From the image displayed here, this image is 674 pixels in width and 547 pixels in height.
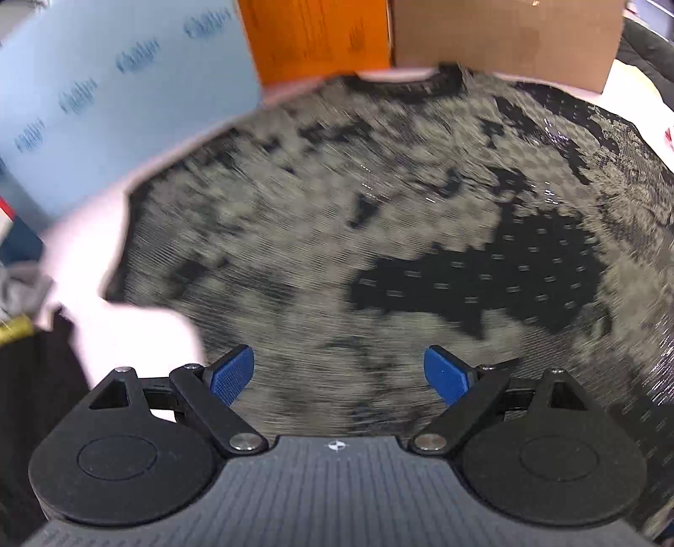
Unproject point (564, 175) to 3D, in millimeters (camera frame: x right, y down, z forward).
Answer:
(226, -104, 240)

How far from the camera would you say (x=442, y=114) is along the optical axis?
300 mm

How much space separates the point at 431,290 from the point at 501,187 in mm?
125

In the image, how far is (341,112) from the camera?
317 mm

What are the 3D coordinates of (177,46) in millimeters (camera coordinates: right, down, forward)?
(-168, -244, 228)

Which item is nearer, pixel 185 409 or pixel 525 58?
pixel 185 409

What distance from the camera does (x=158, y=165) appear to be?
1.032 ft

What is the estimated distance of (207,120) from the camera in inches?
12.67

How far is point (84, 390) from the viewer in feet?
0.570

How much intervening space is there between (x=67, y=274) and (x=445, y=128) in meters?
0.439

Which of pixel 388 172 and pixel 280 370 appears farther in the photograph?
pixel 388 172

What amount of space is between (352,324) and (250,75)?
0.306m

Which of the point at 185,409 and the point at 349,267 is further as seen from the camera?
the point at 349,267

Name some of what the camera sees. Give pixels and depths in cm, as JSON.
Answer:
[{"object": "blue panel", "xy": [105, 105], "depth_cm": 23.6}, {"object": "pale tabletop", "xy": [139, 335], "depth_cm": 20.3}, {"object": "orange box", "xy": [312, 38], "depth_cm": 33.3}, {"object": "cardboard box", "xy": [506, 38], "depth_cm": 29.6}]

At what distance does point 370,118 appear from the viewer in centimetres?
30.5

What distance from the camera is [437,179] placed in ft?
0.809

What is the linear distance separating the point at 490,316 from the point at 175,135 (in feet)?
1.247

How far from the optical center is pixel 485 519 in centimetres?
3.7
